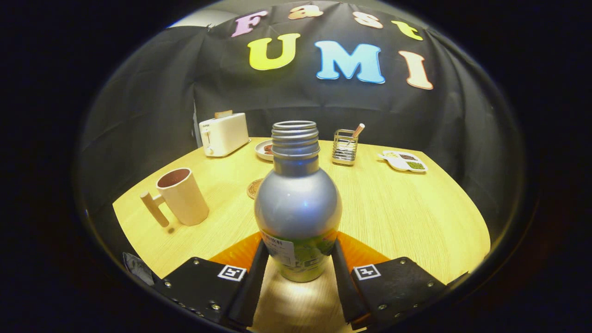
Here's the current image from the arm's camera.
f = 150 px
i need the depth for the white tray at (403, 162)
In centimetres, please. Reply in plain English. -> Somewhere near 38.7 centimeters.
Depth estimate for pixel (420, 183), please. In centimetres, please. Reply in plain English. -> Estimated at 29.6 centimeters.
Is the toaster at (223, 134) more remote from the camera than the cup at (182, 196)? -> yep
what is distance of the bottle at (298, 208) to the camera
In centimetres, please. Reply in plain English. -> Maybe 8.0 centimeters.
Please tell me the depth of pixel (196, 227) as seen from the camera. In centimetres, please. Reply in plain English. -> Estimated at 20.6 centimeters.
